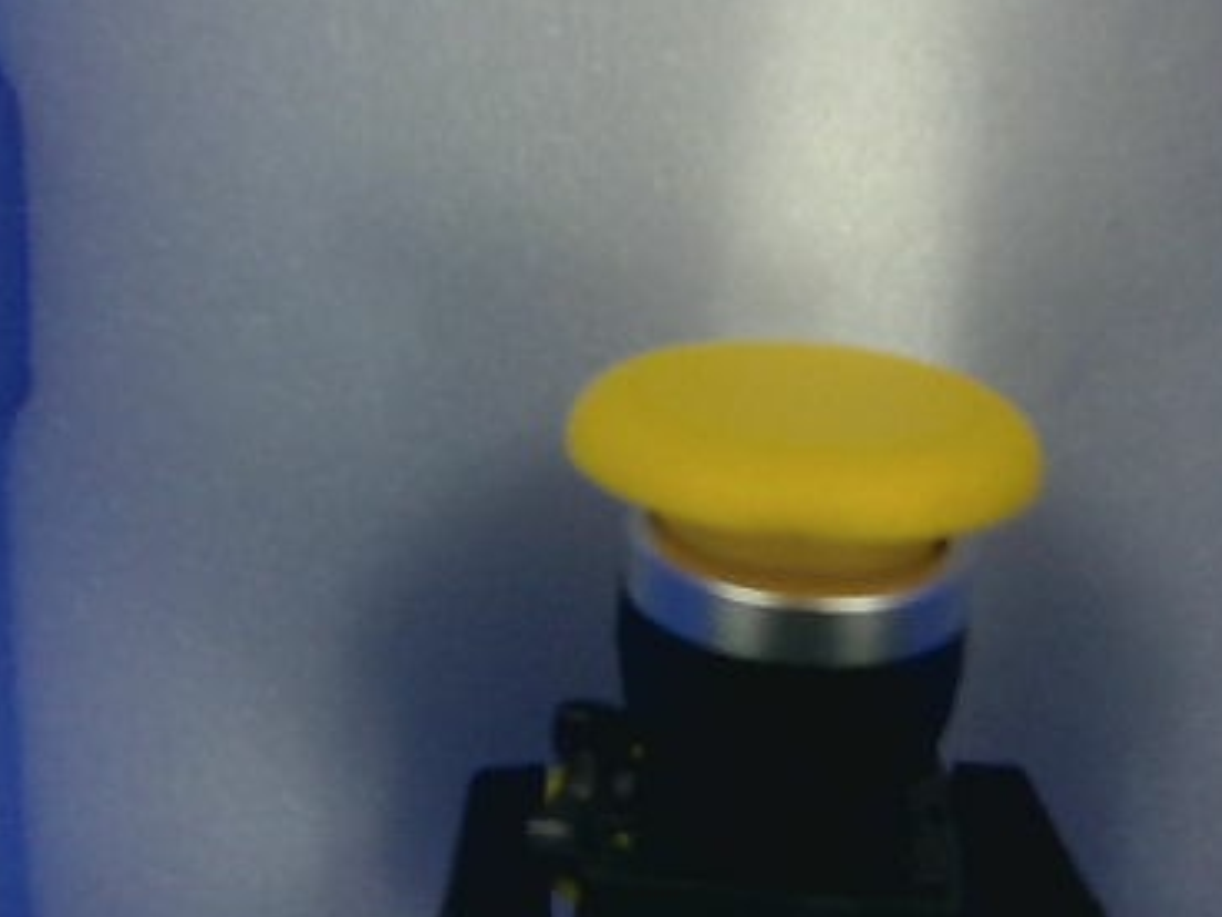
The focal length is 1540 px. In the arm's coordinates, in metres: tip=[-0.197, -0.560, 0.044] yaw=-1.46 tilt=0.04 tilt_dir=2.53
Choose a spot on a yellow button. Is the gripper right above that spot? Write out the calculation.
Yellow button: pixel (801, 456)
Spot straight below the gripper: (748, 861)
Offset right in the image ≈ 0.005 m
Offset up in the image ≈ 0.045 m
Image right, in the arm's axes = (cos(yaw), sin(yaw)) = (cos(-1.46), sin(-1.46)) = (0.111, -0.994)
Image up, in the arm's axes = (-sin(yaw), cos(yaw)) = (0.994, 0.111)
Move = offset right × image right + offset up × image up = 0.005 × (0.111, -0.994) + 0.045 × (0.994, 0.111) = (0.045, 0.000) m
New position = tip + move = (-0.197, -0.560) + (0.045, 0.000) = (-0.152, -0.560) m
Distance to move = √(0.045² + 0.000²) = 0.045 m
Lined up (within 0.02 m)? 0.045 ≥ 0.02, so no
